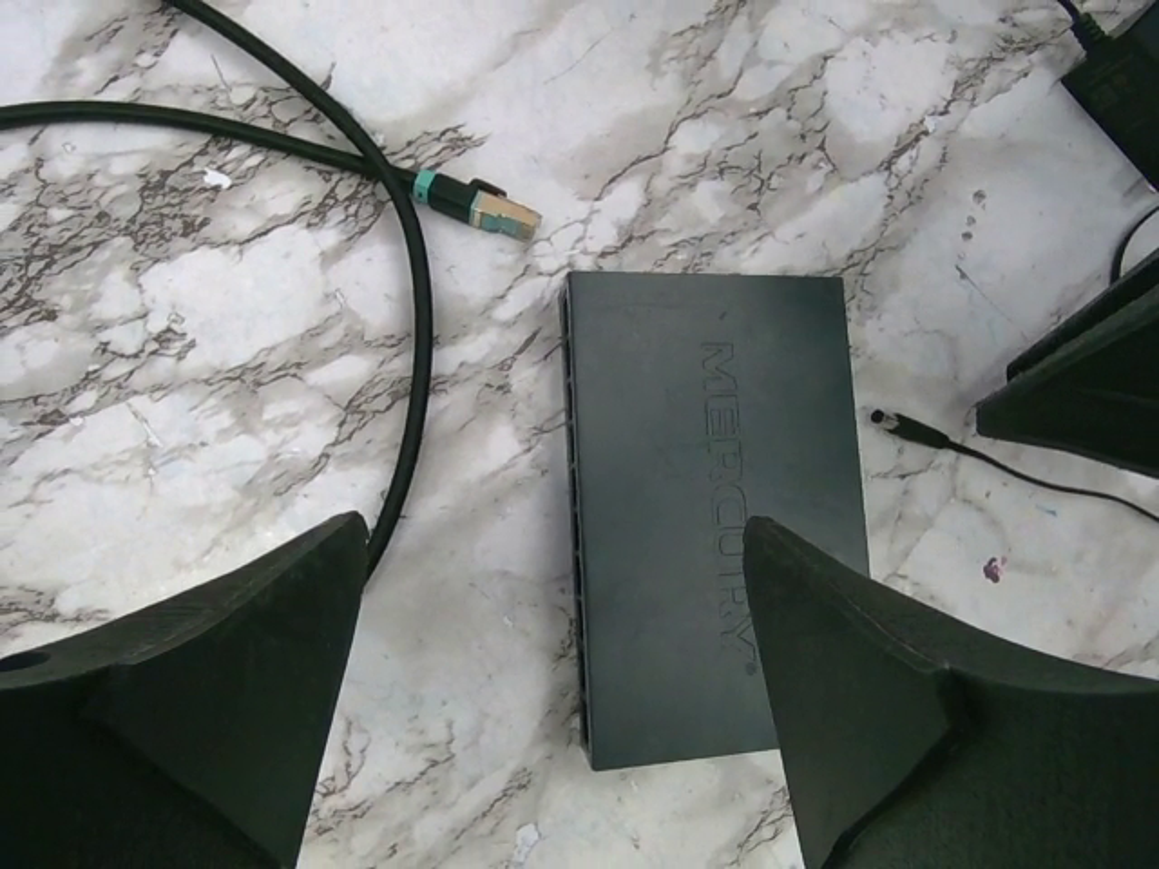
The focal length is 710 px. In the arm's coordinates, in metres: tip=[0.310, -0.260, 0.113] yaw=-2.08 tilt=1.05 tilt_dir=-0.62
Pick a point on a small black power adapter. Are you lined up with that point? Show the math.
Small black power adapter: pixel (1112, 82)
Spot straight below the gripper: (510, 544)
Error right in the image ≈ 0.249 m
Error up in the image ≈ 0.195 m
Image right, in the arm's axes = (cos(yaw), sin(yaw)) = (cos(-2.08), sin(-2.08)) = (-0.487, -0.873)
Image up, in the arm's axes = (-sin(yaw), cos(yaw)) = (0.873, -0.487)
Move = error right × image right + error up × image up = 0.249 × (-0.487, -0.873) + 0.195 × (0.873, -0.487) = (0.049, -0.312) m
New position = tip + move = (0.310, -0.260) + (0.049, -0.312) = (0.359, -0.572) m
Length of the move = √(0.049² + (-0.312)²) = 0.316 m
Lined up (within 0.02 m)? 0.316 ≥ 0.02, so no
